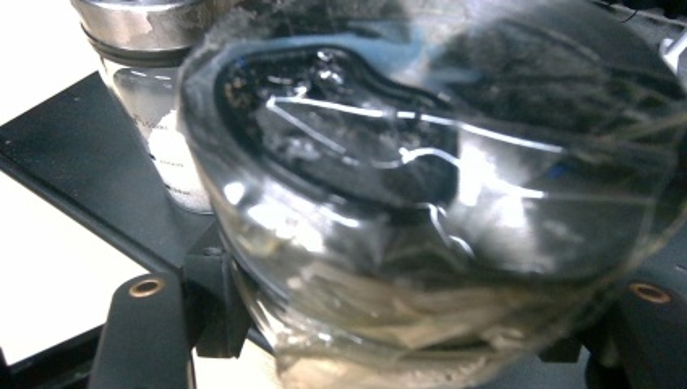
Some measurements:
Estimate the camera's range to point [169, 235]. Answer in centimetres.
19.6 centimetres
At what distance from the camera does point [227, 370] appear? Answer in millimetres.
172 millimetres
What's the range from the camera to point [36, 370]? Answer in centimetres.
6.2 centimetres
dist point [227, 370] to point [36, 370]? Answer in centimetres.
12.3 centimetres
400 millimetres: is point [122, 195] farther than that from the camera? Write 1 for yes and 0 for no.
0
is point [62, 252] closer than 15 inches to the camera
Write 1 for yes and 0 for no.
1
